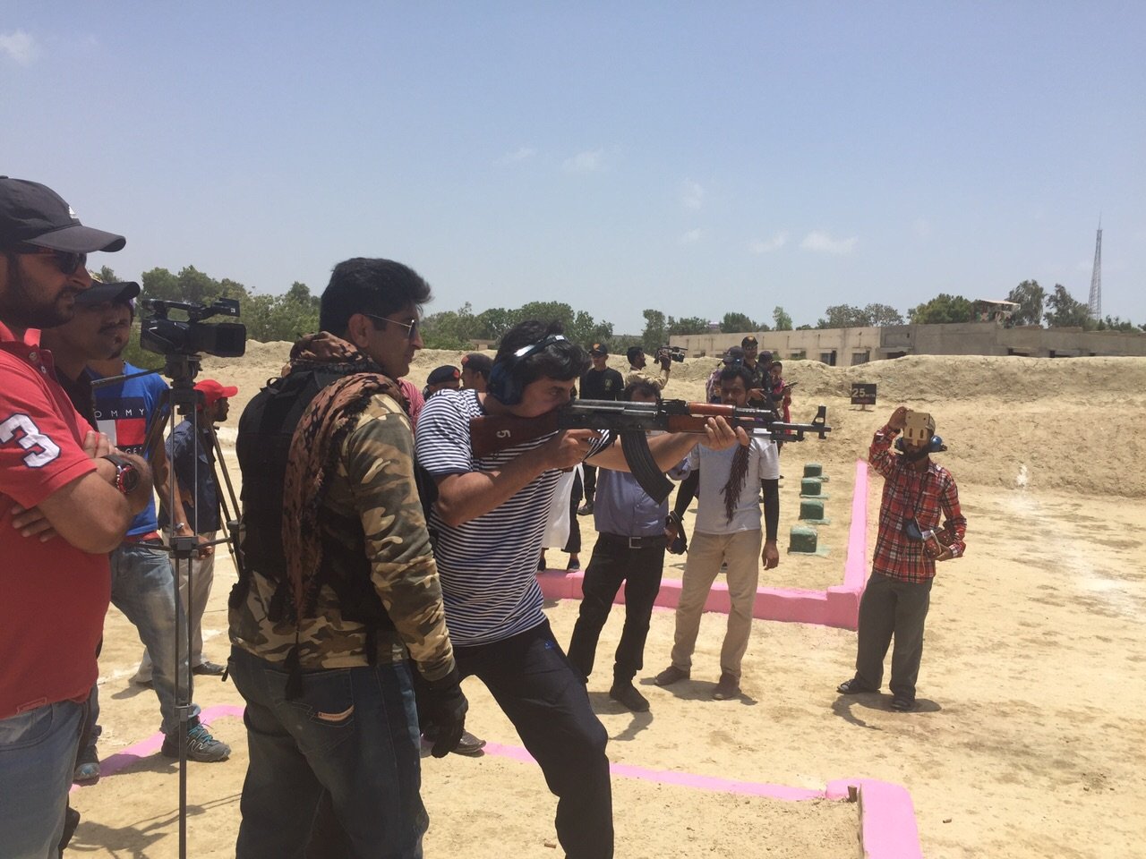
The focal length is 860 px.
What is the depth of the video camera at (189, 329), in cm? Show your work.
Edge pixels: (140, 329), (246, 329)
Actual span ≈ 34.9 cm
Span in the image = 246 - 140 = 106 px
Depth = focal length * actual span / span in the image = 860 * 34.9 / 106 = 283.2 cm
